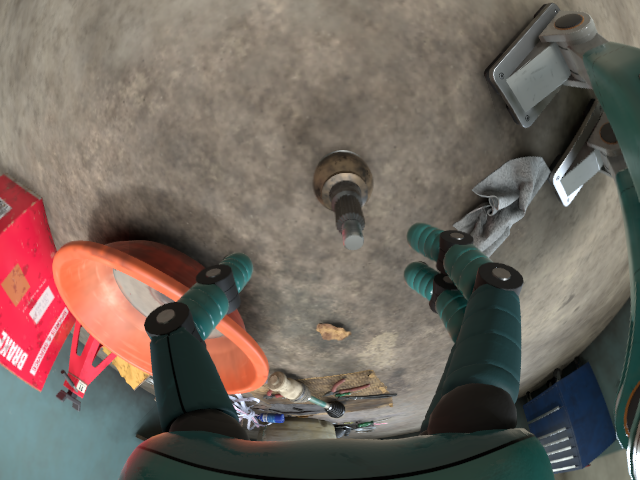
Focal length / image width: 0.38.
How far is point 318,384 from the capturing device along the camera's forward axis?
707 mm

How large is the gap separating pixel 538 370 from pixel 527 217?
63.17 inches

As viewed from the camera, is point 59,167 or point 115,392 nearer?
point 59,167

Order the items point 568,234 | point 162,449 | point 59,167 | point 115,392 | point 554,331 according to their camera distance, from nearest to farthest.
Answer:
point 162,449, point 59,167, point 568,234, point 554,331, point 115,392

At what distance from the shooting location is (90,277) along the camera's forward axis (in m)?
0.330

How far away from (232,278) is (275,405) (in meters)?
1.087

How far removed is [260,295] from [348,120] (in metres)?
0.331

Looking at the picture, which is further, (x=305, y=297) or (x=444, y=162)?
(x=305, y=297)

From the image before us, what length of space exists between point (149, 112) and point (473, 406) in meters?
0.378

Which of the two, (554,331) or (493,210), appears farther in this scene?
(554,331)

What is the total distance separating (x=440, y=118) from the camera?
0.245 meters

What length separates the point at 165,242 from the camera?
1.186 feet

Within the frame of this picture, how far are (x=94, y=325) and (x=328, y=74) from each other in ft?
2.135

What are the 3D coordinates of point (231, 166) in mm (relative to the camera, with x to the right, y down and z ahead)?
(-113, -94, 287)

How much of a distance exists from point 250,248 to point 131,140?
0.250 metres

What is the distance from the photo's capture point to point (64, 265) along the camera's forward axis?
0.747ft

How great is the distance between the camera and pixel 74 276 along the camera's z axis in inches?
11.07

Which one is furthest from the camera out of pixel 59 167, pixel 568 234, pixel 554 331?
pixel 554 331

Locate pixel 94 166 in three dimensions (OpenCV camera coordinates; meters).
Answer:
(-0.375, -0.122, 0.268)

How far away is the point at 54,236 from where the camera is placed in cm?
35.5

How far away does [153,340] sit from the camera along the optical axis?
65mm

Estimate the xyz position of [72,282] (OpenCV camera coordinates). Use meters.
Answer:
(-0.465, 0.080, 0.282)

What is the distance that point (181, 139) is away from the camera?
261mm
